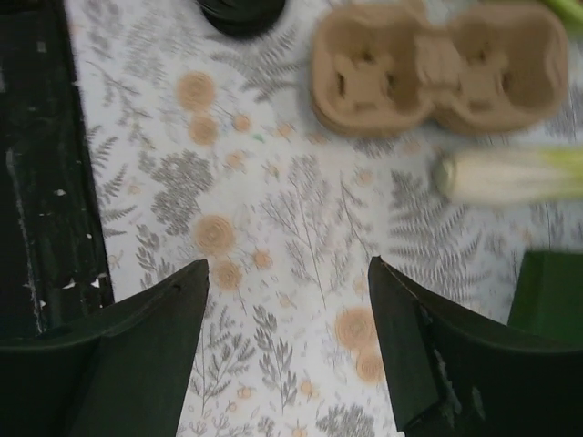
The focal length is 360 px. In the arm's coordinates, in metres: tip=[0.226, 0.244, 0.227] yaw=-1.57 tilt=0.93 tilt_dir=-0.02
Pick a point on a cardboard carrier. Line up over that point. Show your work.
Cardboard carrier: at (436, 67)
Going straight down, the gripper lands at: (283, 253)
Gap right in the image ≈ 0.125 m
Gap up in the image ≈ 0.156 m
Image right, in the arm's axes = (cos(yaw), sin(yaw)) = (cos(-1.57), sin(-1.57)) = (0.001, -1.000)
Image up, in the arm's axes = (-sin(yaw), cos(yaw)) = (1.000, 0.001)
Move = gap right × image right + gap up × image up = 0.125 × (0.001, -1.000) + 0.156 × (1.000, 0.001) = (0.156, -0.125) m
Target = tip + move = (0.226, 0.244) + (0.156, -0.125) = (0.382, 0.119) m
Length of the move = √(0.156² + (-0.125)²) = 0.200 m
Lined up to begin with (within 0.02 m)? 0.200 ≥ 0.02, so no
